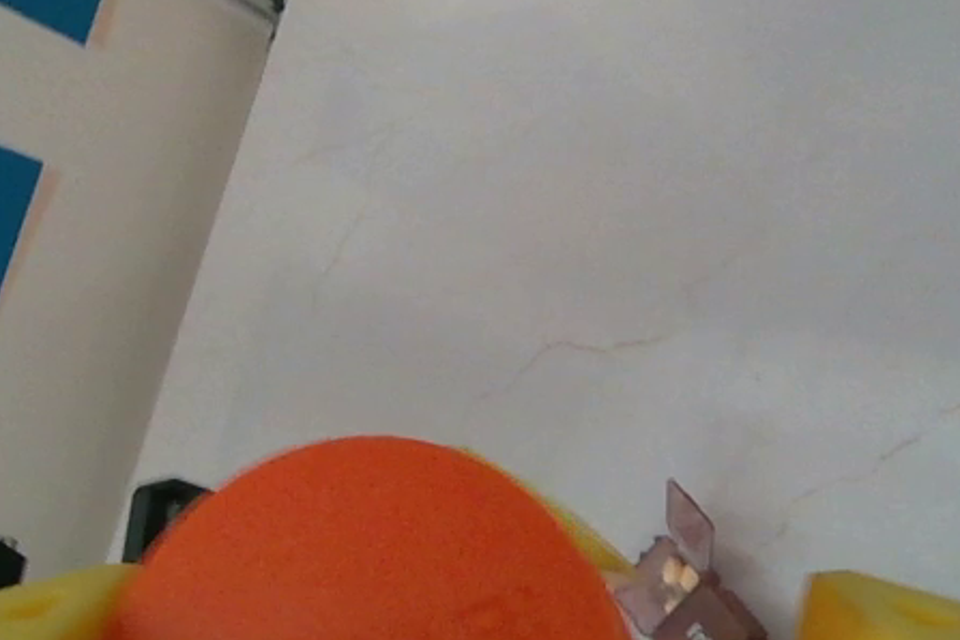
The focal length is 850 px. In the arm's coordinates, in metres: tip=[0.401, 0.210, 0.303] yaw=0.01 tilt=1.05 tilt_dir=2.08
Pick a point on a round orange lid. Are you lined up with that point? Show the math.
Round orange lid: at (366, 634)
Where the gripper would land if lowered straight down: (476, 608)
Gap right in the image ≈ 0.007 m (as if seen from straight overhead; perspective puts the point's pixel left of the landing spot)
Gap up in the image ≈ -0.003 m
Image right, in the arm's axes = (cos(yaw), sin(yaw)) = (cos(0.01), sin(0.01)) = (1.000, 0.010)
Image up, in the arm's axes = (-sin(yaw), cos(yaw)) = (-0.010, 1.000)
Move = gap right × image right + gap up × image up = 0.007 × (1.000, 0.010) + (-0.003) × (-0.010, 1.000) = (0.007, -0.003) m
Goal = tip + move = (0.401, 0.210) + (0.007, -0.003) = (0.408, 0.207) m
Length of the move = √(0.007² + (-0.003)²) = 0.008 m
Lined up (within 0.02 m)? 0.008 < 0.02, so yes
